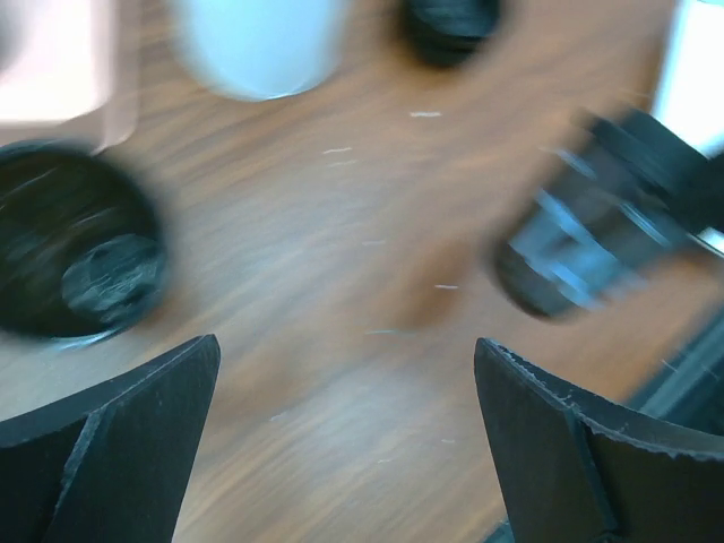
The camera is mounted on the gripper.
State the lateral offset of the held cup near 554,267 with respect to the gripper tips.
Answer: From here, 4.1 in right.
How far back from the lens is the held cup near 554,267?
Answer: Approximately 8.9 in.
